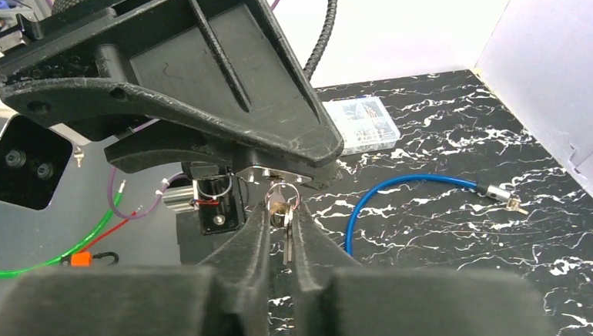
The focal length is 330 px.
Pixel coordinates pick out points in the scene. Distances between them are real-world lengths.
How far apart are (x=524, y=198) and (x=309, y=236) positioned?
2.446ft

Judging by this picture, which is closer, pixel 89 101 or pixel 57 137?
pixel 89 101

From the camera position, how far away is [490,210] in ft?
2.18

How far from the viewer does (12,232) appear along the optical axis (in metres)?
0.58

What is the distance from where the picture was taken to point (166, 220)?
610mm

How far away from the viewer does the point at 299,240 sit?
9.8 cm

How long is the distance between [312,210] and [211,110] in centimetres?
53.4

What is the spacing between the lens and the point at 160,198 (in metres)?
0.64

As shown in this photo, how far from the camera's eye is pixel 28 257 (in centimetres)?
54.8

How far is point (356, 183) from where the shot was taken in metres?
0.69

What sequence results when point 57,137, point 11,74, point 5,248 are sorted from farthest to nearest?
point 5,248
point 57,137
point 11,74

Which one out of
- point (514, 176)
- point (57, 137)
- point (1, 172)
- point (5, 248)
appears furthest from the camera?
point (514, 176)

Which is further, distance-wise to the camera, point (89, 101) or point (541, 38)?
point (541, 38)

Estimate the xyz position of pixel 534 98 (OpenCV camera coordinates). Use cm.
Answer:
(57.5, -16.8, 81.5)

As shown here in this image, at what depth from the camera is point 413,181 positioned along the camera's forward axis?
69.9 centimetres

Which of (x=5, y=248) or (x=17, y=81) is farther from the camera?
(x=5, y=248)

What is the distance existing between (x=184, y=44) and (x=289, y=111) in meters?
0.05

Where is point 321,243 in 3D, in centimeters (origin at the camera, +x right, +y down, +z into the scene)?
(0.7, 2.2, 9.7)

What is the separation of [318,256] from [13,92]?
11.7 cm

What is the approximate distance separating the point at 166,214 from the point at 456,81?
0.81 meters

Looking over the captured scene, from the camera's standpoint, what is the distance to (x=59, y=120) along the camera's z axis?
12.9cm

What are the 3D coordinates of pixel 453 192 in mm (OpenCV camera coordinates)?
(319, 49, 688)

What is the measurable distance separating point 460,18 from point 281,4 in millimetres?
469
